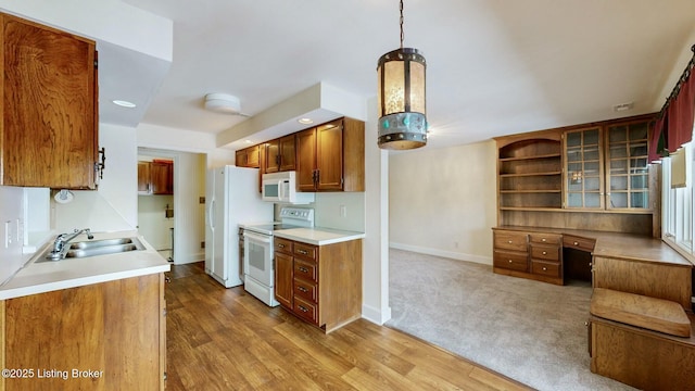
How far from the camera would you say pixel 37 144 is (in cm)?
130

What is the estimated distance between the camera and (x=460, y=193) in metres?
5.43

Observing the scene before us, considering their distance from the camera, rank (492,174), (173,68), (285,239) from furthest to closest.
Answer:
(492,174)
(285,239)
(173,68)

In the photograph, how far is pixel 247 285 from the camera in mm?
3635

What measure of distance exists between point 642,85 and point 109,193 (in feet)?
18.9

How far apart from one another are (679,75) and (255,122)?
14.1 ft

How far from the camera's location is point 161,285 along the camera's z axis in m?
1.58

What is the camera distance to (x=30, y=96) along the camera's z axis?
4.20 feet

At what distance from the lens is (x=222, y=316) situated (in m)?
2.91

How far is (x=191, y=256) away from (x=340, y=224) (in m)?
3.56

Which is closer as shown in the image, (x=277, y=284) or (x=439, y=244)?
(x=277, y=284)

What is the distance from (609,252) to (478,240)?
279 cm

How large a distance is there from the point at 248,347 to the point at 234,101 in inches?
97.9

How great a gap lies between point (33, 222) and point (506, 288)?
5334mm

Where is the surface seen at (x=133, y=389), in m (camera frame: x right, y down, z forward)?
(-1.16, 1.05, 1.46)

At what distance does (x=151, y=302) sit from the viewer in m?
1.54

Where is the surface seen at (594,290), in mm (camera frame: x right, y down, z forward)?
(2081, 800, 2275)

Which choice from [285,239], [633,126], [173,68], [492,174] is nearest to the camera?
[173,68]

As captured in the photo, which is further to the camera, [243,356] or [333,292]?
[333,292]

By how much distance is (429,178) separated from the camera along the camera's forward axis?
234 inches

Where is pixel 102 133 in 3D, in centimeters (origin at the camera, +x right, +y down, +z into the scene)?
(-283, -72, 312)

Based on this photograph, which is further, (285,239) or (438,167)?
(438,167)

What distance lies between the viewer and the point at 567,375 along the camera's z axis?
1.99 metres
